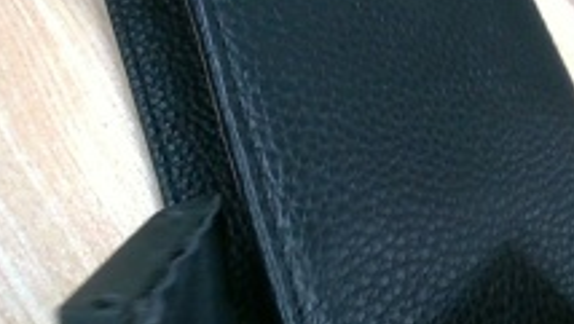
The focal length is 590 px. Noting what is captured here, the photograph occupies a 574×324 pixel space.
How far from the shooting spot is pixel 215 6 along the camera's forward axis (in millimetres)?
97

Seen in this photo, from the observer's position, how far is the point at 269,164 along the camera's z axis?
0.088m

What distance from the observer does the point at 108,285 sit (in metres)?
0.067

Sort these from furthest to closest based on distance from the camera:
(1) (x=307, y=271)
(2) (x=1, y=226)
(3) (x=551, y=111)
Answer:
(2) (x=1, y=226)
(3) (x=551, y=111)
(1) (x=307, y=271)

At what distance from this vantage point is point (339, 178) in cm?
8.9

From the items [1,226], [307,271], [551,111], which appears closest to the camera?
[307,271]

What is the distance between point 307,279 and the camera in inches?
3.21

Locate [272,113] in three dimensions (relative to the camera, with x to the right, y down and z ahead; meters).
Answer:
(-0.002, -0.007, 0.091)

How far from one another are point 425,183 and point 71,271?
7.3 centimetres

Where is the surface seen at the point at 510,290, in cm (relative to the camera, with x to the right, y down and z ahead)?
(3.6, 2.0, 8.7)

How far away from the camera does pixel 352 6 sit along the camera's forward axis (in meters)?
0.101

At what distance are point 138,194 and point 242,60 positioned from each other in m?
0.047

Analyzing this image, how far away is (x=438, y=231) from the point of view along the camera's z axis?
0.089 meters

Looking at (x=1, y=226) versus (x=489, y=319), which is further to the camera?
(x=1, y=226)

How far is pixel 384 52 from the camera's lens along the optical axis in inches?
3.90

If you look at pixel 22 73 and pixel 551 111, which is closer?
pixel 551 111

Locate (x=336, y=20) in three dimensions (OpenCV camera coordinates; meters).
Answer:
(0.009, -0.024, 0.099)

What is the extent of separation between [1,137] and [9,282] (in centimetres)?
3.0

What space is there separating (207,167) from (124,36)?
0.129 feet

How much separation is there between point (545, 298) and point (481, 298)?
0.039 ft

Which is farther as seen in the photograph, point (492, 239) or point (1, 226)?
point (1, 226)

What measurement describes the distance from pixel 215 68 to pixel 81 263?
5.4cm

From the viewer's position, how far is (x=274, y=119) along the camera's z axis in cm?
9.0
